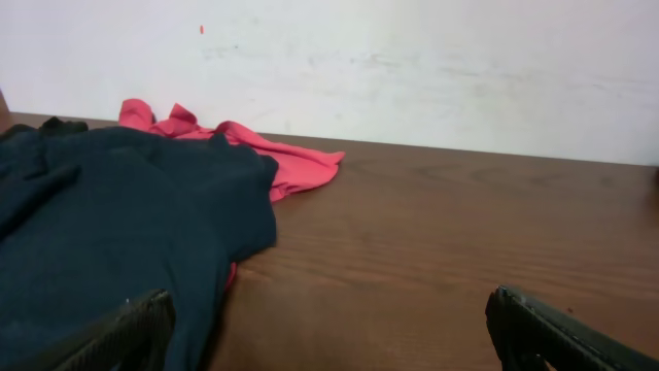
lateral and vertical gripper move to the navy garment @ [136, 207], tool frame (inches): left by 6.7, down by 2.8
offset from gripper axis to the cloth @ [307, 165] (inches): left by 1.5, down by 4.8
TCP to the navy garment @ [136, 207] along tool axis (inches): 7.1
